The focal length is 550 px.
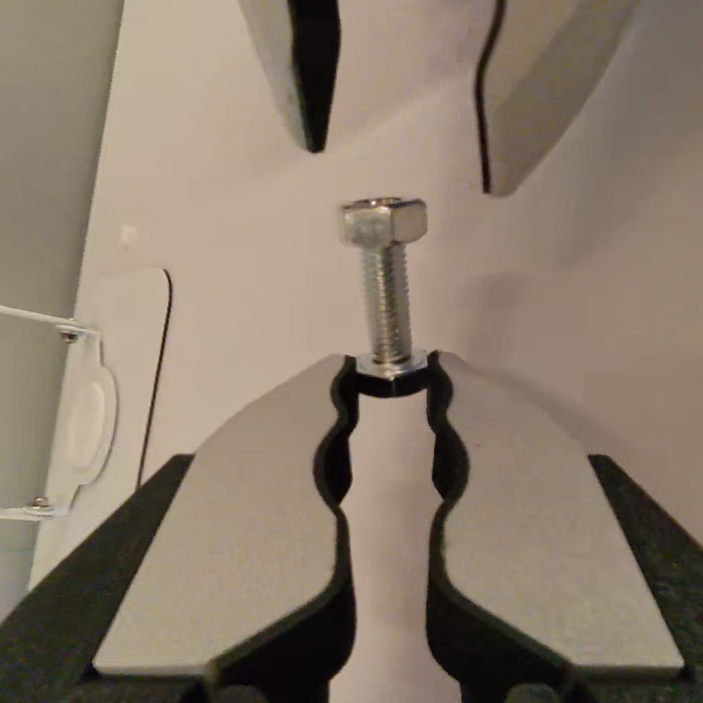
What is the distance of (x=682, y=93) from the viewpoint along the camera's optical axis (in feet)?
0.489

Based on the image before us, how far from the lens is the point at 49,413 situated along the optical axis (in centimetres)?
50.6

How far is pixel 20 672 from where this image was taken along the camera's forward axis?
0.062 meters

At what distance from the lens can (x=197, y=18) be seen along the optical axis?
424mm

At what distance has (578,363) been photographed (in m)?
0.152

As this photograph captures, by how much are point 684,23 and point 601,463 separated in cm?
13.2

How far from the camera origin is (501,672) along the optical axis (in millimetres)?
63

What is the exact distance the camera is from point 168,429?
332mm

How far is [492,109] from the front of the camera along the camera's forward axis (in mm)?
96

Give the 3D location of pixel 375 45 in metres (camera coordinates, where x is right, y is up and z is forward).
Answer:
(0.013, 0.130, 0.257)

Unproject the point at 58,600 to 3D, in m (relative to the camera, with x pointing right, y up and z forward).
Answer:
(-0.037, -0.032, 0.070)

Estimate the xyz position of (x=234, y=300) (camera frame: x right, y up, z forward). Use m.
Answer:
(-0.060, 0.024, 0.305)

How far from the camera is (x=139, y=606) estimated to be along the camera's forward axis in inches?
2.71
